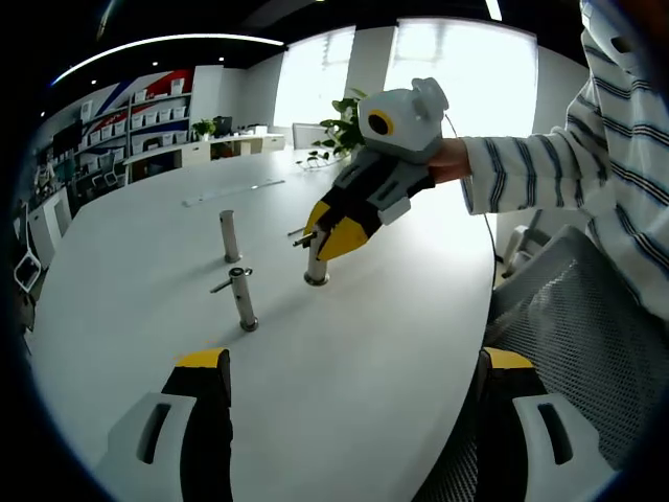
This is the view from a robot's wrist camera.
Point [424, 335] is how far from the camera?
21 centimetres

If you measured from the camera, would point [392, 408] or point [437, 294] be closer?
Point [392, 408]

Give me the range from the camera to point [237, 120].
406 centimetres

Which is farther from the spot the photo was taken from, point [221, 214] or point [222, 334]?
Point [221, 214]

What distance is point [376, 128] from the camera at?
18 centimetres

